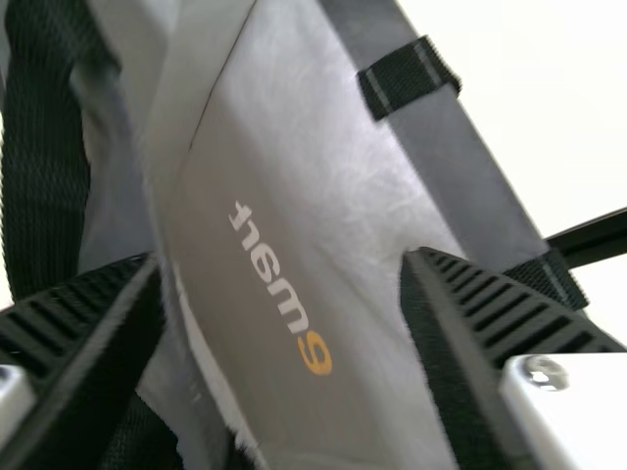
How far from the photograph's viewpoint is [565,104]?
385 mm

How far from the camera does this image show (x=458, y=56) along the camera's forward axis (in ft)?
1.503

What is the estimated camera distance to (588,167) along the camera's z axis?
1.274 feet

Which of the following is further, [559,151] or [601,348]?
[559,151]

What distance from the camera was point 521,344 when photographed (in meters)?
0.073

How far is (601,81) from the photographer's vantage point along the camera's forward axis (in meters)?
0.357

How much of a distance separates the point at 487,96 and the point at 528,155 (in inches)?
3.28

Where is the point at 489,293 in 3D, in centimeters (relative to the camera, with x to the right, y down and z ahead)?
(4.0, 1.3, 8.8)

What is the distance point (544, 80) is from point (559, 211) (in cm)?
14.1

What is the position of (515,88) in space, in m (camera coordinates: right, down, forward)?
(0.221, -0.160, 0.418)

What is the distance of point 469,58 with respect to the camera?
0.447 metres

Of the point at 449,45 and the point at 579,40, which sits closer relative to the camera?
the point at 579,40

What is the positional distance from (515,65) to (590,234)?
19.8 centimetres

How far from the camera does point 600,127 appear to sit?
1.213ft

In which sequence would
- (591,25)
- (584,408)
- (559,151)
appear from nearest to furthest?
(584,408) → (591,25) → (559,151)

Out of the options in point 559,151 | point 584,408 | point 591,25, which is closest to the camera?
point 584,408

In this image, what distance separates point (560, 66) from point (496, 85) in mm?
68

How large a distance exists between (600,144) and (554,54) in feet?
0.328

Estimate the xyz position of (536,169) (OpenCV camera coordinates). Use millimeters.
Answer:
(250, -73, 430)

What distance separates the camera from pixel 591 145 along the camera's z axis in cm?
38.0

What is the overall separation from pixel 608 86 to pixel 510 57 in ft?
0.328

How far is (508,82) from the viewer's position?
42.2 cm
